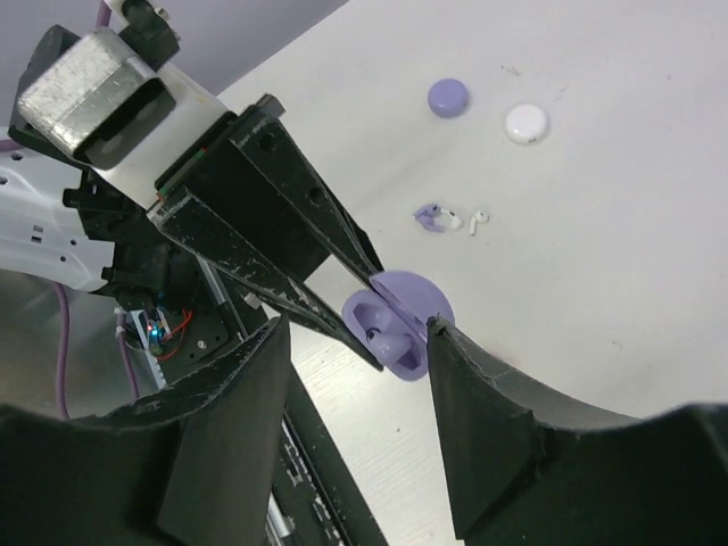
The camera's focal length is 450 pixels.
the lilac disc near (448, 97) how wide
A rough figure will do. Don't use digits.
Two inches.
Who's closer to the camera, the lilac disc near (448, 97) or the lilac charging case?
The lilac charging case.
